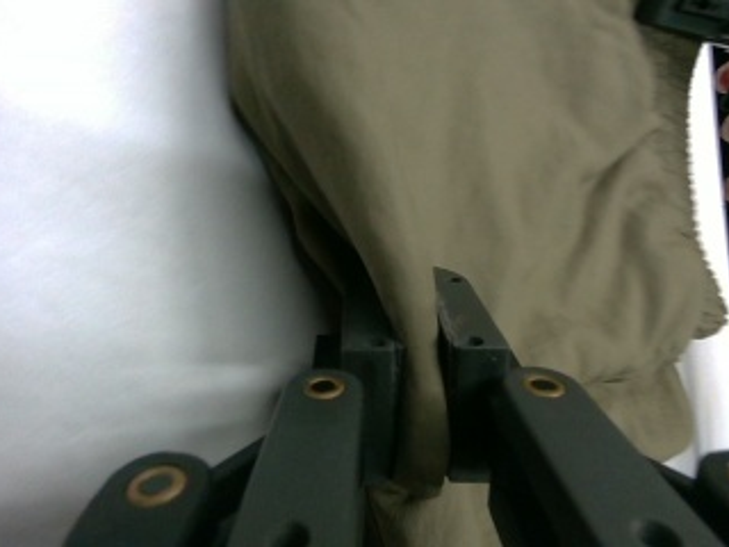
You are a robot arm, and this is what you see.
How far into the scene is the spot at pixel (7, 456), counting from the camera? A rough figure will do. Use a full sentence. The camera is separated from the spot at pixel (7, 456) by 7 cm.
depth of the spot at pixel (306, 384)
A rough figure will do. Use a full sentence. The spot at pixel (306, 384) is at a depth of 7 cm.
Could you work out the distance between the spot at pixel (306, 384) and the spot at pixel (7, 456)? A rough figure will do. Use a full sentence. A straight line from the spot at pixel (306, 384) to the spot at pixel (7, 456) would be 5 cm long.
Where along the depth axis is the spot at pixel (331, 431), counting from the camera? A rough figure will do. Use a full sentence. The spot at pixel (331, 431) sits 6 cm from the camera.
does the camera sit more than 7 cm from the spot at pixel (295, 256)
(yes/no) yes
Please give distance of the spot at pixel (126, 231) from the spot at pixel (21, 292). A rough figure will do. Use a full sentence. The straight-line distance between the spot at pixel (126, 231) and the spot at pixel (21, 292) is 2 cm.
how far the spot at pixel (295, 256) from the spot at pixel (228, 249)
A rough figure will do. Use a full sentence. As the crow flies, the spot at pixel (295, 256) to the spot at pixel (228, 249) is 2 cm.
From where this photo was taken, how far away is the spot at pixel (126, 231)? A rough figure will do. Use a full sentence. The spot at pixel (126, 231) sits 9 cm from the camera.
